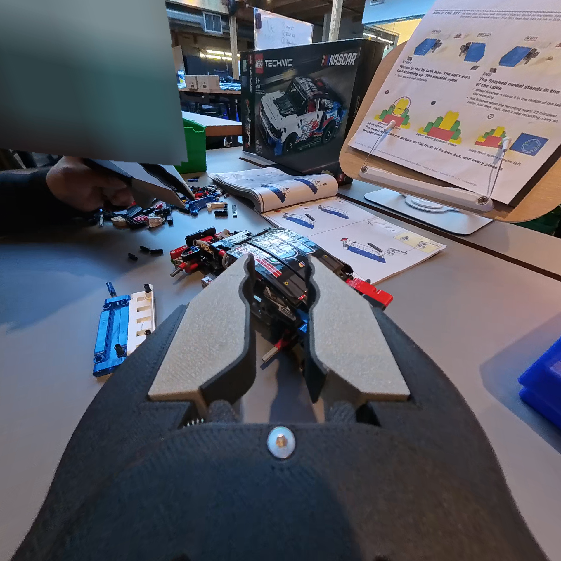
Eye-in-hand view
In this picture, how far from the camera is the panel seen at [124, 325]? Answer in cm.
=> 22.2 centimetres.
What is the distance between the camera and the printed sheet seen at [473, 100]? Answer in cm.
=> 35.6 centimetres.
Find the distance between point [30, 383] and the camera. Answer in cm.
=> 18.2 centimetres.
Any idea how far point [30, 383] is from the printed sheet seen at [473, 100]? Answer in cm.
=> 62.5 centimetres.
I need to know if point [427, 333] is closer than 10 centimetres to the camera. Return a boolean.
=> False
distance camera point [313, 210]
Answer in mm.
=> 454 millimetres.
